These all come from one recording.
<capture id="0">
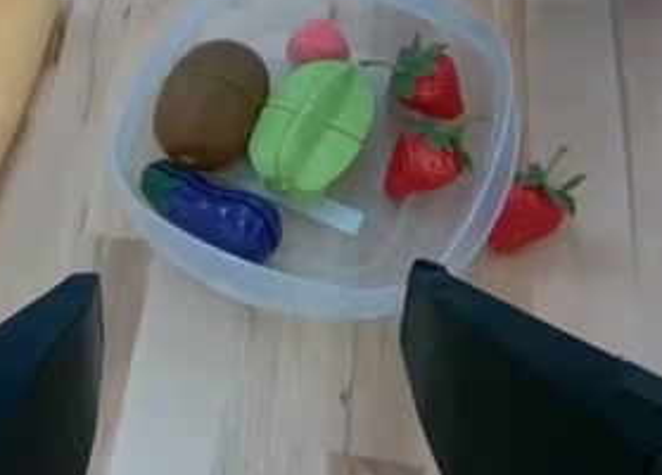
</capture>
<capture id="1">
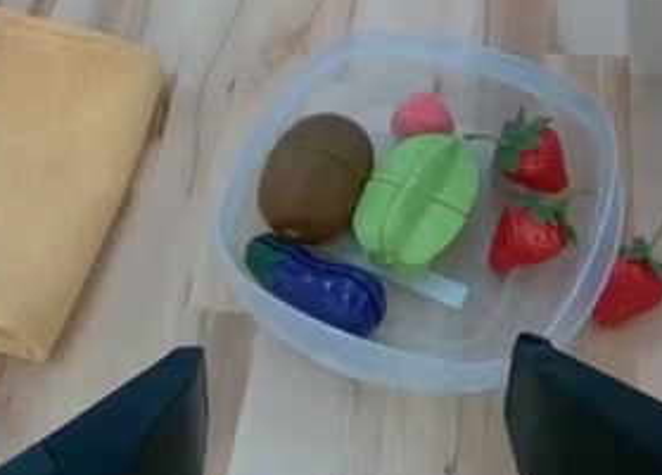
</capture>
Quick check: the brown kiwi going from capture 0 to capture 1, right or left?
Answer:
right
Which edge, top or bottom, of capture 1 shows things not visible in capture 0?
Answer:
top
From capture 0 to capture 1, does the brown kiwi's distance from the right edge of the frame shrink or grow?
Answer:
shrink
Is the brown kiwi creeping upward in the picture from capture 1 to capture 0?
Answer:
yes
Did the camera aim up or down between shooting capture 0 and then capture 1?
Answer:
up
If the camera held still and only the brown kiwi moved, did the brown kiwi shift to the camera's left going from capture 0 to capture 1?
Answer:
no
